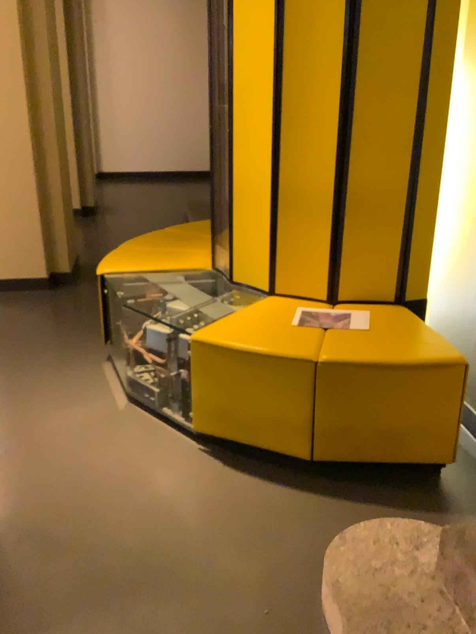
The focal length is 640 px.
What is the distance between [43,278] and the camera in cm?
458

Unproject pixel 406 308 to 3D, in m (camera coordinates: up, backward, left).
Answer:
(0.04, -2.77, -0.73)

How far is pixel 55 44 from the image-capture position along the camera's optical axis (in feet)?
13.9

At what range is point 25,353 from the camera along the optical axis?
137 inches

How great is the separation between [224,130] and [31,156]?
1961 millimetres

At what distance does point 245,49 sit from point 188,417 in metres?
1.55

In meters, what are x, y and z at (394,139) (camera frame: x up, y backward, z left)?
(0.70, -2.54, -0.62)

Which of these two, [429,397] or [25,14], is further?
[25,14]

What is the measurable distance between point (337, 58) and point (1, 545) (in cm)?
211

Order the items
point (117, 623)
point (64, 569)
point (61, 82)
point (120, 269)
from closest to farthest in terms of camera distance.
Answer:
point (117, 623) → point (64, 569) → point (120, 269) → point (61, 82)

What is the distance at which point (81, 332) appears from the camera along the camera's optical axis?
3778 millimetres

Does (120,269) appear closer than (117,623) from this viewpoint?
No

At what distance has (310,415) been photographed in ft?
7.59

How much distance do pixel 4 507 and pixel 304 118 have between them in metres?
1.86

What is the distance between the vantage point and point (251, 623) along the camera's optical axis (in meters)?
1.74

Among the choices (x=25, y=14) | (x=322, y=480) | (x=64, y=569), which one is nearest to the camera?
(x=64, y=569)

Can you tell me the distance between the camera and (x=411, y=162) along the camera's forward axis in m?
2.57

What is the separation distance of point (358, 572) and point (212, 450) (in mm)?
957

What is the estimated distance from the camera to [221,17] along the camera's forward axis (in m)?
2.72

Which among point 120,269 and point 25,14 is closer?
point 120,269

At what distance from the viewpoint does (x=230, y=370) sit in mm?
2402

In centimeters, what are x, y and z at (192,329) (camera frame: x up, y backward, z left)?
(-5, -265, 19)

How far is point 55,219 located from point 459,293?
2.91 m
